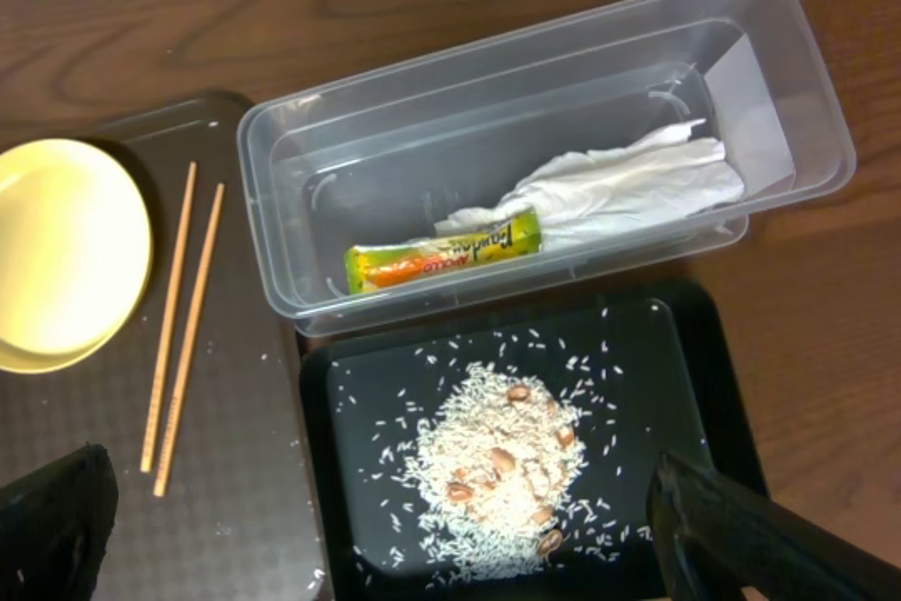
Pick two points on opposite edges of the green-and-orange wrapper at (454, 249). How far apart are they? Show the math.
Physical size ≈ 13.1 cm
Edge pixels: (347, 271), (539, 233)
Size in pixels = √((539 − 347)² + (271 − 233)²) = 196 px
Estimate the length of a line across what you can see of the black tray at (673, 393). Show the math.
Physical size ≈ 28.2 cm
Edge pixels: (319, 500), (746, 425)
Size in pixels = √((746 − 319)² + (500 − 425)²) = 434 px
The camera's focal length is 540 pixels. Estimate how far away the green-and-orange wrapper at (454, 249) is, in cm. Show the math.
Depth = focal length × physical size / size in pixels = 540 × 13.1 / 196 = 36.1 cm
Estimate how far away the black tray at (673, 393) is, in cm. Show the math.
Depth = focal length × physical size / size in pixels = 540 × 28.2 / 434 = 35.1 cm
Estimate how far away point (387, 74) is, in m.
0.32
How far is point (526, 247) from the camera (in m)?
0.36
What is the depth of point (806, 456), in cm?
34.7
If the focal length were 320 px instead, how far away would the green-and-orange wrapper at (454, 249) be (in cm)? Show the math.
Depth = focal length × physical size / size in pixels = 320 × 13.1 / 196 = 21.4 cm
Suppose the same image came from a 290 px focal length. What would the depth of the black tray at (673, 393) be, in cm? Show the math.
Depth = focal length × physical size / size in pixels = 290 × 28.2 / 434 = 18.8 cm
